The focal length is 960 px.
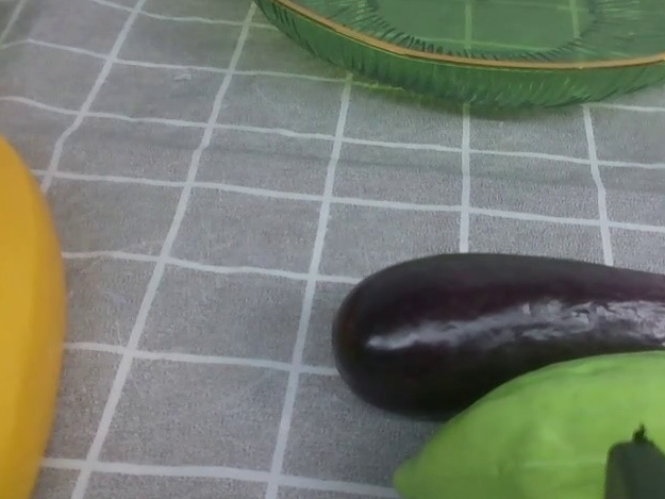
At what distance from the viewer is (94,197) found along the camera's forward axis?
337mm

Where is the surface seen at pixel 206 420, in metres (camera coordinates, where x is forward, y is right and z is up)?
(0.266, -0.035, -0.047)

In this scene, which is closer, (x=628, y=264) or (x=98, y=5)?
(x=628, y=264)

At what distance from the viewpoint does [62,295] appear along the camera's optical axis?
26.8cm

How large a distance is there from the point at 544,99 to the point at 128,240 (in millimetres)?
166

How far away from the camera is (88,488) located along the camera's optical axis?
0.818ft

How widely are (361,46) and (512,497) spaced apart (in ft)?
0.66

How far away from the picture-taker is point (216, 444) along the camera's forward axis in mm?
260

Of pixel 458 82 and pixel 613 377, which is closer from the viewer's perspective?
pixel 613 377

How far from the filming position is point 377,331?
23.9 centimetres

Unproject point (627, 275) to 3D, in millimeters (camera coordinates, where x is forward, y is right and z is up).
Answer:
(255, 79, -7)

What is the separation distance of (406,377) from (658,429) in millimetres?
61

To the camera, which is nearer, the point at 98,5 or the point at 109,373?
the point at 109,373

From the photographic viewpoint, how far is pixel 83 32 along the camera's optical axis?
1.376 ft

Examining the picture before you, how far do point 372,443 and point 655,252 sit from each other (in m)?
0.13

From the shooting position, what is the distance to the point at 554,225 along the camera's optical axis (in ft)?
1.09

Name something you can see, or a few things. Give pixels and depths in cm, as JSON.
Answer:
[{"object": "cucumber", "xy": [553, 444], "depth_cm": 20.9}, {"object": "eggplant", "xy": [553, 321], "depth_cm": 23.7}]

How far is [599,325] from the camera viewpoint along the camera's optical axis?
0.777ft
